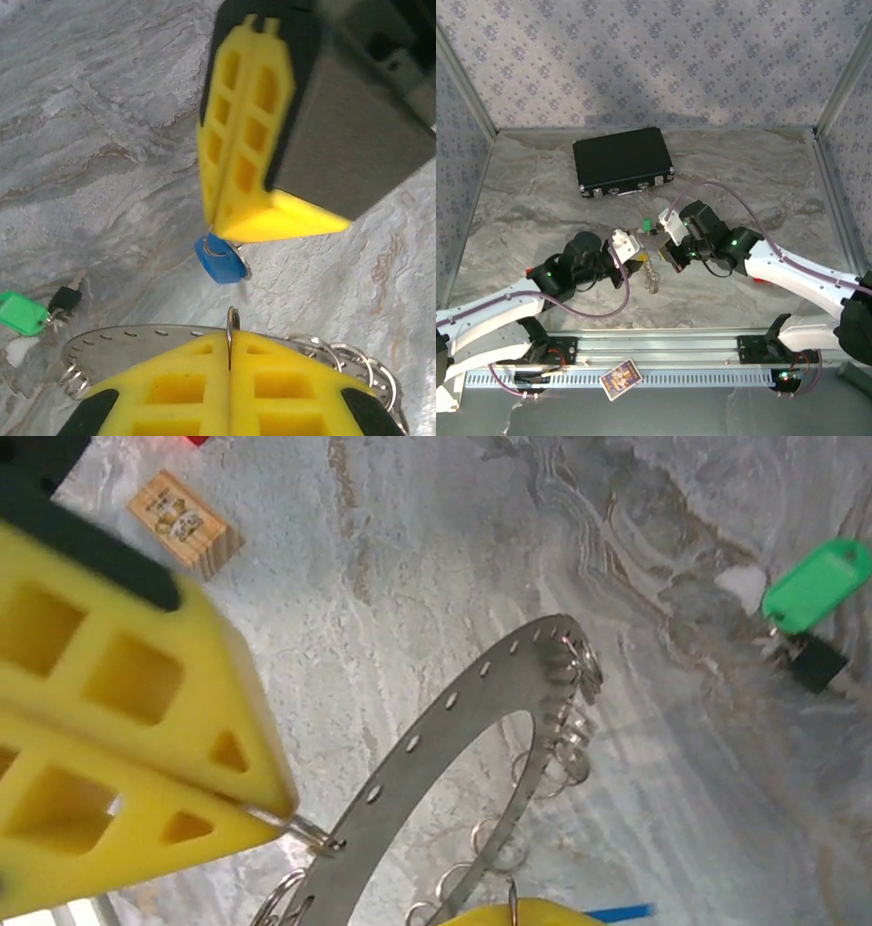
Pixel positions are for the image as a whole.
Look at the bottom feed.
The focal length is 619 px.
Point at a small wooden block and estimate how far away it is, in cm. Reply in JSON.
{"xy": [183, 520], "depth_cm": 30.2}
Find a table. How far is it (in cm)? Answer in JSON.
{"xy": [680, 764], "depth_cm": 23.4}
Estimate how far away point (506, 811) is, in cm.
23.9
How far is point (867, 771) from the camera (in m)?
0.220
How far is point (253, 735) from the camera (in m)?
0.090
